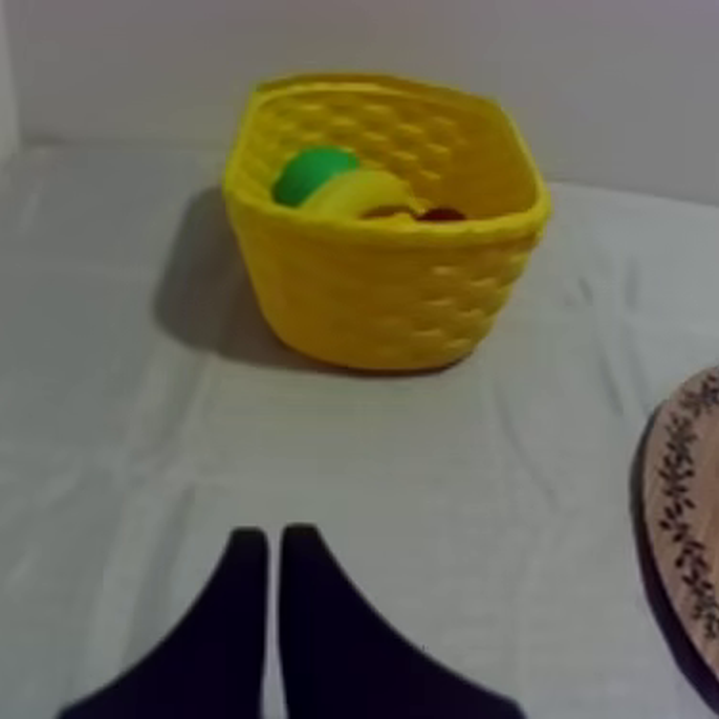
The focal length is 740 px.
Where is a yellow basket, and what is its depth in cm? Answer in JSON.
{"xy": [383, 293], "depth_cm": 39.9}
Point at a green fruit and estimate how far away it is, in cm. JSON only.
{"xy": [320, 163], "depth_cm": 52.4}
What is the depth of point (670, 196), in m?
0.631
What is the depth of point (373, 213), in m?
0.500
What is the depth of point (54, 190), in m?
0.650
